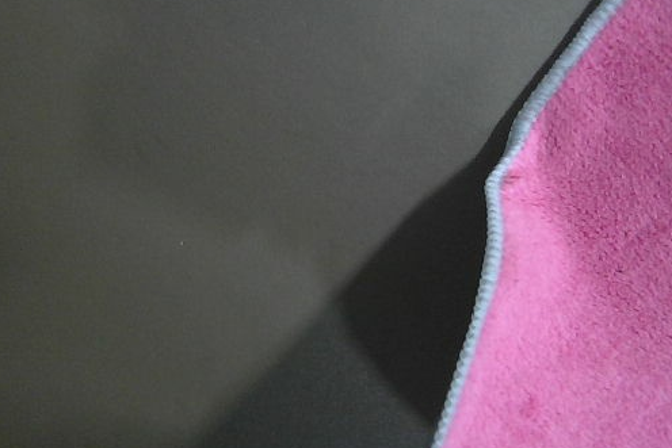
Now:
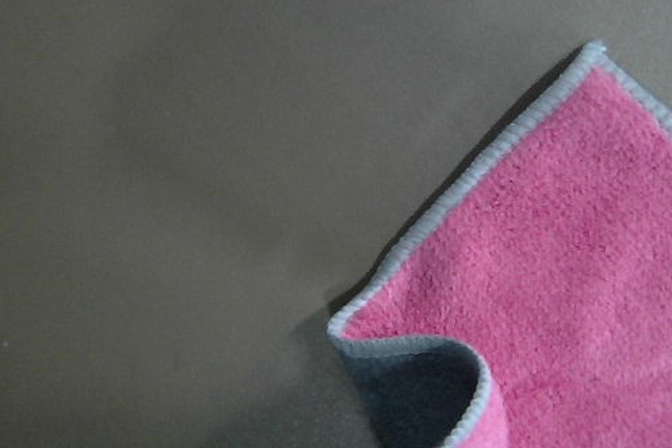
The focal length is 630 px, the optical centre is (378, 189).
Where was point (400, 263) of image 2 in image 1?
[530, 124]
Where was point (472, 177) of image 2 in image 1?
[583, 40]
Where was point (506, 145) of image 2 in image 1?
[610, 7]
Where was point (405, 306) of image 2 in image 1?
[537, 165]
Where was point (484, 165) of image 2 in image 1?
[593, 27]
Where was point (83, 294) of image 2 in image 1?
[245, 182]
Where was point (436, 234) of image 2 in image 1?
[558, 95]
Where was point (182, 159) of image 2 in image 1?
[323, 50]
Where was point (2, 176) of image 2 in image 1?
[168, 81]
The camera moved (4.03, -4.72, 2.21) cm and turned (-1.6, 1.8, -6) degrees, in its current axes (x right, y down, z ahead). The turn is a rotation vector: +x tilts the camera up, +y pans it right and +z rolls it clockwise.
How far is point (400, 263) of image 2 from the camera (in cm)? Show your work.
Same point in image 1: (530, 124)
Lens distortion: small
Corrected for the turn = (530, 124) rotated by (1.6, -1.8, 6) degrees = (516, 122)
Parallax in y = 122 - 263 = -141 px
Pixels from centre = 122 - 189 = -67 px
Depth = (focal length * move down - pixels from centre * move ahead) / parallax = (630 * (-4.72) - (-67) * 2.21) / (-141) = (-2973.6 - (-148.07)) / (-141) = -2825.53 / (-141) = 20.0 cm
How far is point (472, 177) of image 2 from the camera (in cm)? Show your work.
Same point in image 1: (583, 40)
Lens distortion: small
Corrected for the turn = (583, 40) rotated by (1.6, -1.8, 6) degrees = (578, 44)
Parallax in y = 44 - 177 = -133 px
Pixels from centre = 44 - 189 = -145 px
Depth = (focal length * move down - pixels from centre * move ahead) / parallax = (630 * (-4.72) - (-145) * 2.21) / (-133) = (-2973.6 - (-320.45)) / (-133) = -2653.15 / (-133) = 19.9 cm
